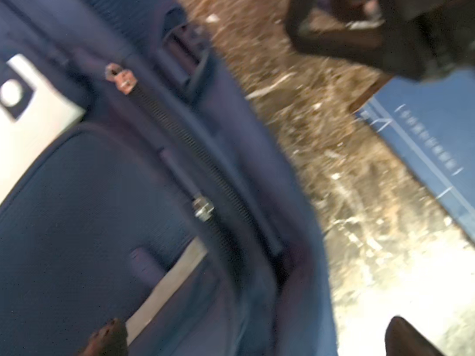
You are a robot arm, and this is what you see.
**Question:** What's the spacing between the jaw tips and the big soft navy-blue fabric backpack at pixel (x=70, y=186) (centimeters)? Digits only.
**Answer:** 13

